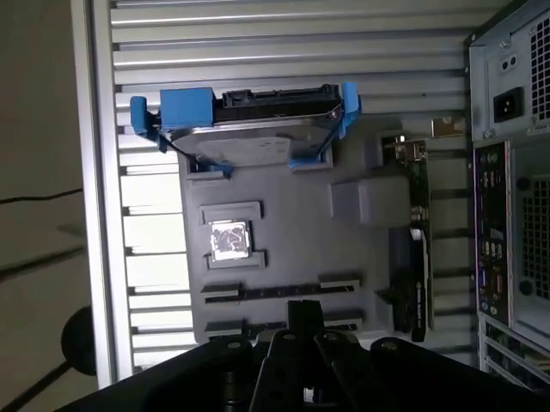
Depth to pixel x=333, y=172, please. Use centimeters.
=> ~32.4 cm
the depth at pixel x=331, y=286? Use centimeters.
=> ~31.0 cm
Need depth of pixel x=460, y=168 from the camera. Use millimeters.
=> ~333 mm
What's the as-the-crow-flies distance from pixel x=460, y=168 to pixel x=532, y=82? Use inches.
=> ~3.7 in
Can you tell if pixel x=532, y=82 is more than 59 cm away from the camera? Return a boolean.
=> false
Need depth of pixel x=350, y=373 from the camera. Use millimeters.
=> ~87 mm
